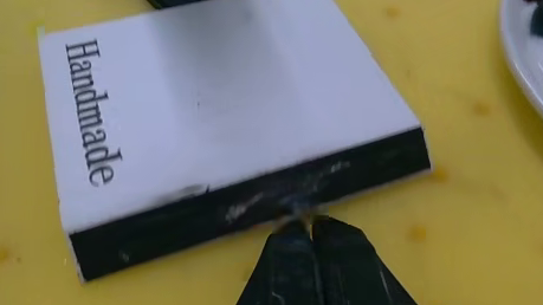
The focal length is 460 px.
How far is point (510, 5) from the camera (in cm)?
12.9
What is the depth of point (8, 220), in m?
0.103
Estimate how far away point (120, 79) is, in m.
0.116
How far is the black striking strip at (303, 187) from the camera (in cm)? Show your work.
Actual span ≈ 8.2 cm
Opposite edges: (77, 258), (426, 149)
Apparent span = √((426 - 77)² + (258 - 149)²) = 366 px
Distance = focal length × actual span / apparent span = 460 × 8.2 / 366 = 10.3 cm
